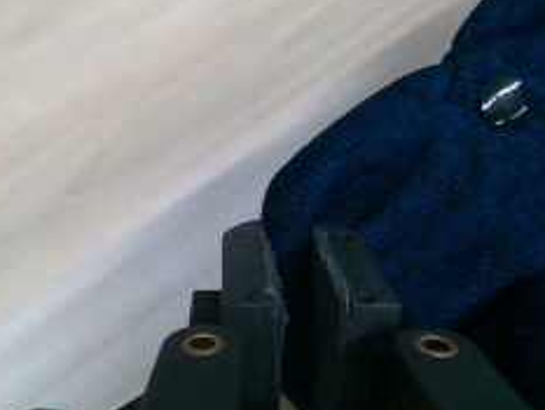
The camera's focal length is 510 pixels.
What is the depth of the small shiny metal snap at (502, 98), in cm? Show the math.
True span ≈ 1.0 cm
Opposite edges: (498, 78), (507, 124)
Apparent span = √((507 - 498)² + (124 - 78)²) = 47 px
Distance = focal length · true span / apparent span = 510 · 1.0 / 47 = 10.9 cm
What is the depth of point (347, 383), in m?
0.078
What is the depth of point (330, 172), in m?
0.093
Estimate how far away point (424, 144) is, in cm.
10.3
